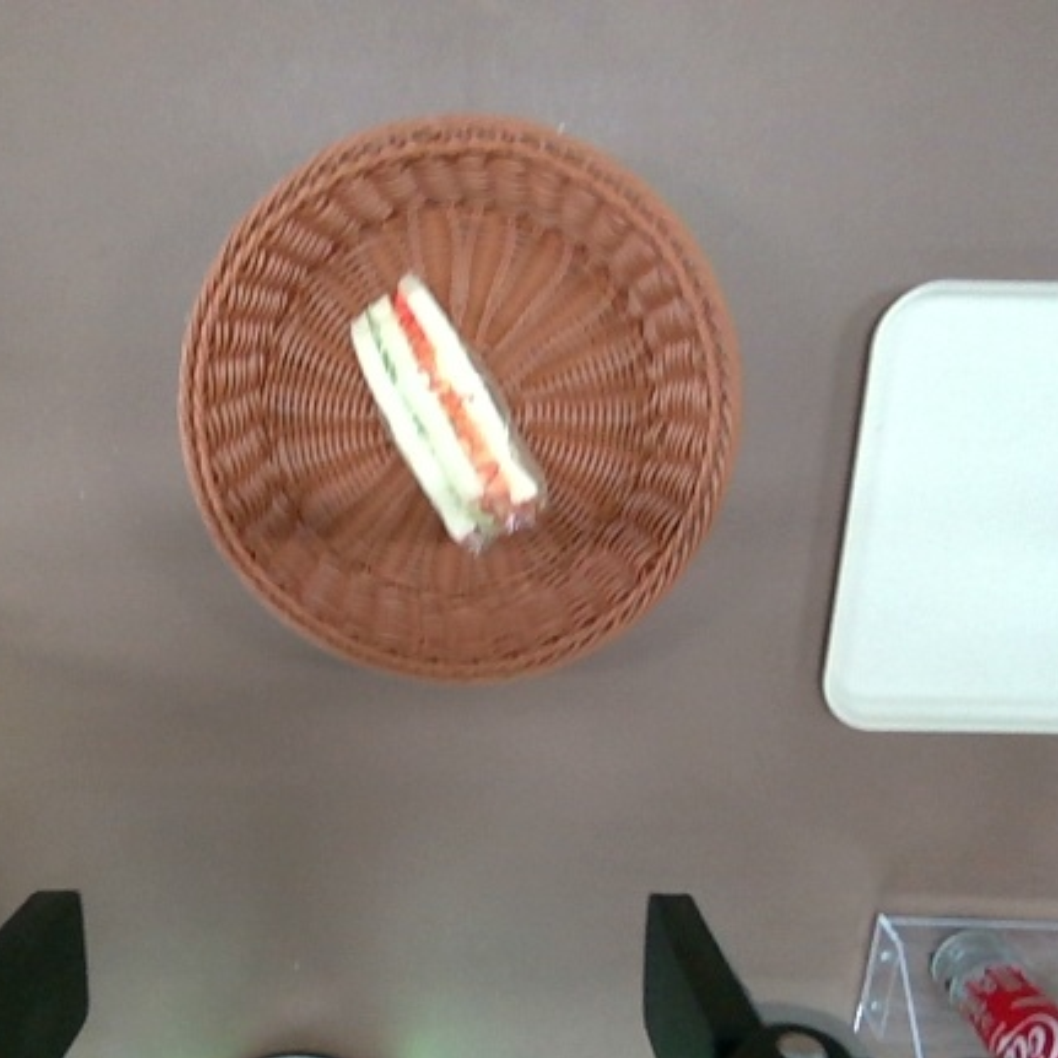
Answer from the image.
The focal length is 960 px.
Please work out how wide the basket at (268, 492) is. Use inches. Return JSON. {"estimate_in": 11.4}
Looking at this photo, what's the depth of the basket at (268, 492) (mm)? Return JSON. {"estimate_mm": 546}
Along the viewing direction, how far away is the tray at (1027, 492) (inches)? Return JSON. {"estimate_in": 21.7}
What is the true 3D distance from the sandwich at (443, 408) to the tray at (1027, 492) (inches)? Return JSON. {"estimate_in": 14.0}
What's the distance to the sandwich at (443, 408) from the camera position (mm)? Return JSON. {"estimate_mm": 456}
